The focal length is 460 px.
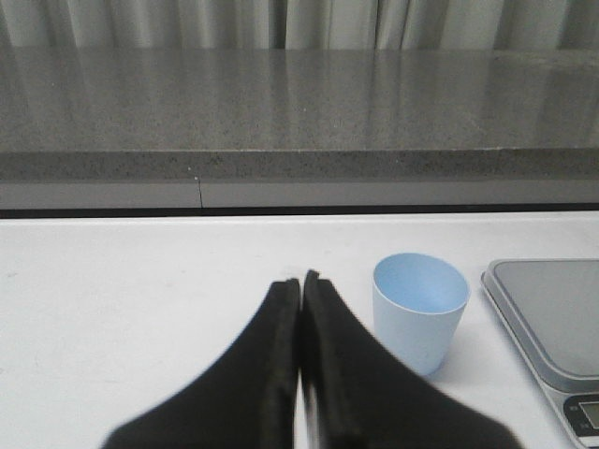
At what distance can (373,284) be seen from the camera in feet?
1.20

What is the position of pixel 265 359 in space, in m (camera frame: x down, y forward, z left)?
(0.027, 0.080, 0.006)

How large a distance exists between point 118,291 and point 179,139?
0.20 meters

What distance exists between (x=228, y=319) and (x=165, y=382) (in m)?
0.08

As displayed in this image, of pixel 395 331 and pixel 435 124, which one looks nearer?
pixel 395 331

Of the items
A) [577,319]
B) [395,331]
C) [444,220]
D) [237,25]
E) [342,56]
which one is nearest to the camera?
[395,331]

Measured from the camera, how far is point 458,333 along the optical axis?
1.412ft

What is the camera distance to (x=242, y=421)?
6.0 cm

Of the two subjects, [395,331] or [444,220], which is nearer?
[395,331]

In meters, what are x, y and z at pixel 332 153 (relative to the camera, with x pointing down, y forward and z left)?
(-0.061, 0.560, -0.040)

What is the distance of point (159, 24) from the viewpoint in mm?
1087

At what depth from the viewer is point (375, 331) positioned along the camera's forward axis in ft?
1.30

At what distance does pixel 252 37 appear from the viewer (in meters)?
1.12

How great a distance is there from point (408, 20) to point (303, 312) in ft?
3.65

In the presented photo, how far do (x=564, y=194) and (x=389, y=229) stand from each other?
251 mm

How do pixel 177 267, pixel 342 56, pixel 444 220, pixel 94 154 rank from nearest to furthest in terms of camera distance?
pixel 177 267 < pixel 94 154 < pixel 444 220 < pixel 342 56

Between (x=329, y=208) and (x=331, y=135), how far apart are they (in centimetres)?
9.8

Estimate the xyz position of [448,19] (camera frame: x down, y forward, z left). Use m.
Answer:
(-0.461, 1.155, -0.371)

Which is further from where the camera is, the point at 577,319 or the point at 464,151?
the point at 464,151

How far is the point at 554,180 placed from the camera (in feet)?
2.00

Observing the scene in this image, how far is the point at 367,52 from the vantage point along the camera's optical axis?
3.549 feet

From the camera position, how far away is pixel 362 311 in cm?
45.6

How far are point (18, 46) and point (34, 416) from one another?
1013mm
